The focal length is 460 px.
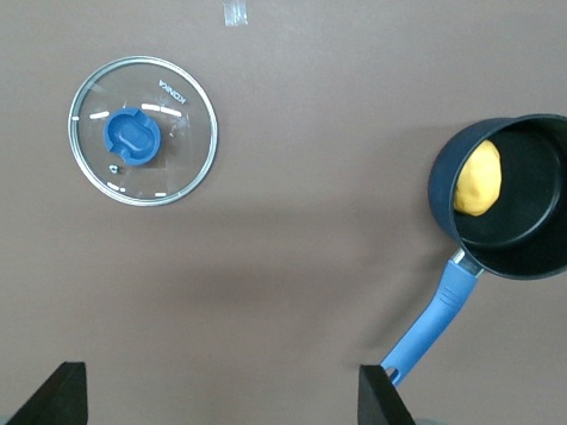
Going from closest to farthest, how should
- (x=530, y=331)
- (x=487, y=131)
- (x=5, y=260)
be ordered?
(x=487, y=131) → (x=5, y=260) → (x=530, y=331)

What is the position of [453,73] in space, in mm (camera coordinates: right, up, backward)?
(190, 157, -525)

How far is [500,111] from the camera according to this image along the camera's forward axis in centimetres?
53.7

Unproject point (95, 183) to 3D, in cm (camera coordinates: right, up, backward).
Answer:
(-22.1, 3.4, -52.9)

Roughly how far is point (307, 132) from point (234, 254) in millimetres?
169

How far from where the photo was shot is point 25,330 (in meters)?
0.569

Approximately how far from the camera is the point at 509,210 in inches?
21.93

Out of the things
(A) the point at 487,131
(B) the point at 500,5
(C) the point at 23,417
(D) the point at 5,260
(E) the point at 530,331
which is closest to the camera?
(C) the point at 23,417

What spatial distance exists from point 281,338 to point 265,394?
0.268 ft

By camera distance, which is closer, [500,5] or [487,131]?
[487,131]

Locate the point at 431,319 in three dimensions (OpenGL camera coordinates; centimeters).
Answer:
(15.1, -11.0, -48.6)

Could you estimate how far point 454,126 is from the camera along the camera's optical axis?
539 mm

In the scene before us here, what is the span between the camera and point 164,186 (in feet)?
1.762

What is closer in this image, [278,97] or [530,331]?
[278,97]

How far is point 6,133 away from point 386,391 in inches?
21.24

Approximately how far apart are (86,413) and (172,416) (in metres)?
0.499

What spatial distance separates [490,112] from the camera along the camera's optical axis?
1.760 feet

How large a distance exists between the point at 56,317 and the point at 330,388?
361 millimetres

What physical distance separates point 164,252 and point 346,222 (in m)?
0.221

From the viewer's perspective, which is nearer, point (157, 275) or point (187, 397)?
point (157, 275)

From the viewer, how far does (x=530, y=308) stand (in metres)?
0.591

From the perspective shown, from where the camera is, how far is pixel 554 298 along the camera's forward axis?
1.933 feet

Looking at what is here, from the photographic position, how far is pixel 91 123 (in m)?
0.517
